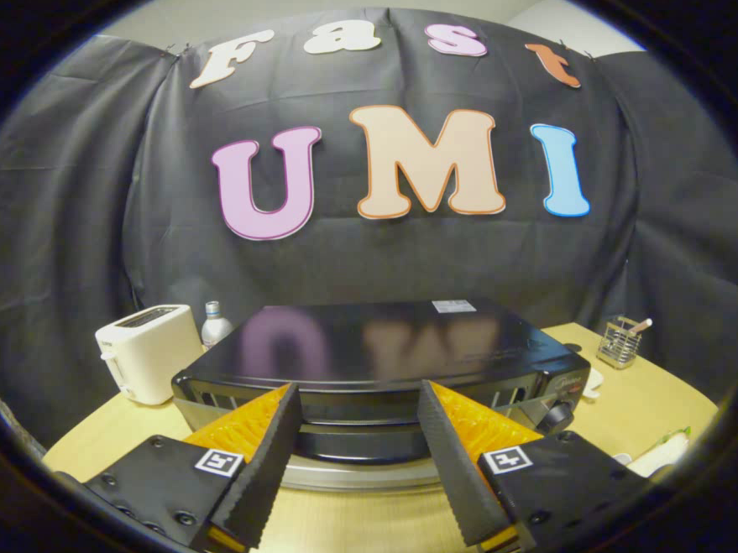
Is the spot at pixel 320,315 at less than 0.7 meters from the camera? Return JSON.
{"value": true}
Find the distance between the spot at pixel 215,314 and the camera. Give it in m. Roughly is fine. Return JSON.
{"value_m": 0.40}
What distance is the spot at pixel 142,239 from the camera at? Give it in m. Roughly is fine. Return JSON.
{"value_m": 0.63}
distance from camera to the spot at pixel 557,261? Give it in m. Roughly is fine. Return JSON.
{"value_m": 0.60}
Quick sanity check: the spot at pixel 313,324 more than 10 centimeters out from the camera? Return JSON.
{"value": true}
